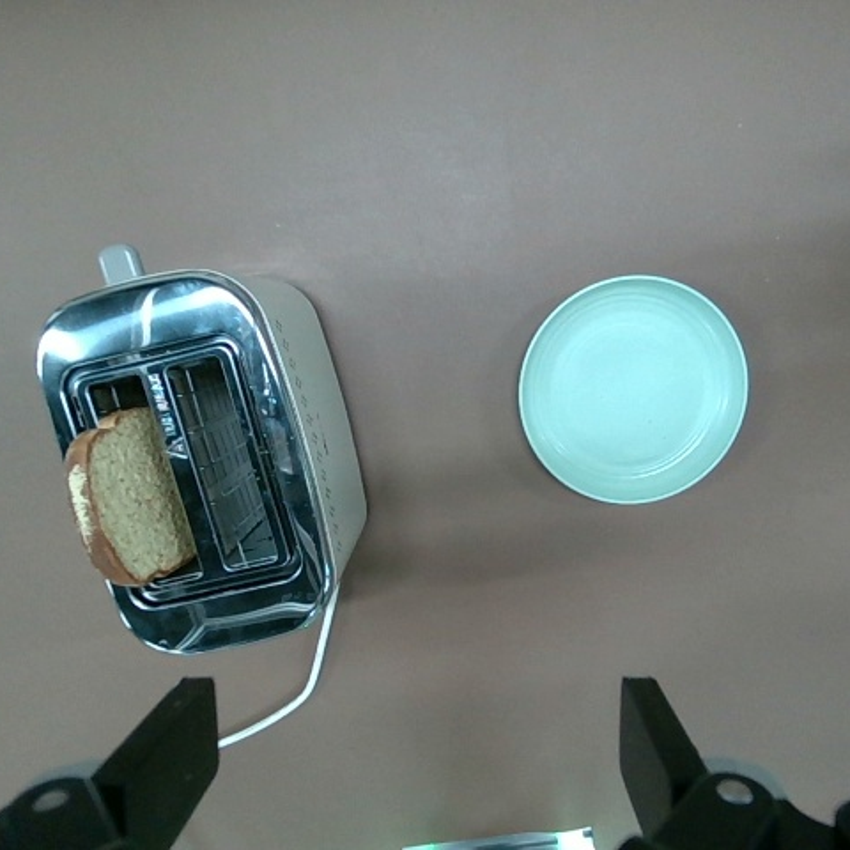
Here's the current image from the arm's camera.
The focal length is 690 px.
Input: Hey, the gripper's getting a bit close to the toaster — which way should it scoot sideways to line up?
Output: Left.
Input: Determine whether the bread slice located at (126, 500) is down or up from the toaster in the image.
Output: Down.
Input: Is the end effector positioned to the right of the bread slice? (Y/N)
Output: Y.
